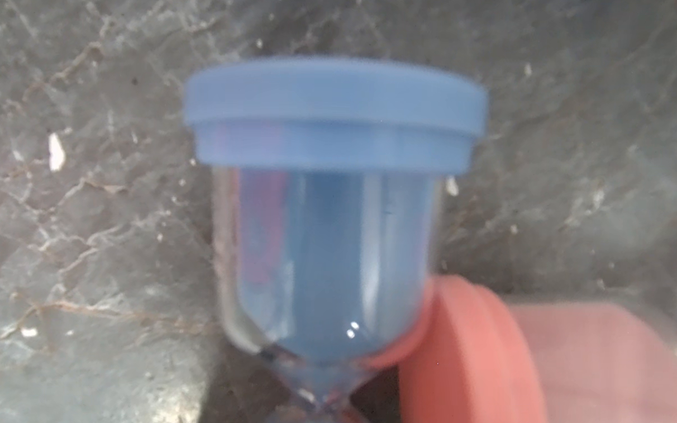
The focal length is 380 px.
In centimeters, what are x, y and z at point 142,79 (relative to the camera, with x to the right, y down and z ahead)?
(-4.2, -2.5, 8.0)

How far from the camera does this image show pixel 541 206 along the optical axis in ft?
0.285

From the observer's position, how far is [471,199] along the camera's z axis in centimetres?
8.6

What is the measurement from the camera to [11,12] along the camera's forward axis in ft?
0.254

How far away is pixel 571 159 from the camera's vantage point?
86 mm

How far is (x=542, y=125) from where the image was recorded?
0.085 metres

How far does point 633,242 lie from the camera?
0.291 ft

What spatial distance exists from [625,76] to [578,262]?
0.122 ft

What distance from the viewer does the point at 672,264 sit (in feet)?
0.294

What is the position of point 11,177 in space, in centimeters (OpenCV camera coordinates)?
(-7.3, -0.7, 8.0)

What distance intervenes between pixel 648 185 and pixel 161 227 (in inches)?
4.26

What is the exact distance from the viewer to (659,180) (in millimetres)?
88

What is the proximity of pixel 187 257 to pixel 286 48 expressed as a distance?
4.7 cm

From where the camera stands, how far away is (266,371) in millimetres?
87

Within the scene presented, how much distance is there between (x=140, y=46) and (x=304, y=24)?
0.112 ft

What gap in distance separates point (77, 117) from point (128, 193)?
1.8cm

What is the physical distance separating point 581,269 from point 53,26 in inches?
4.89

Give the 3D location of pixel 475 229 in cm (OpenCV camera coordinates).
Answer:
(3.0, 0.4, 8.7)
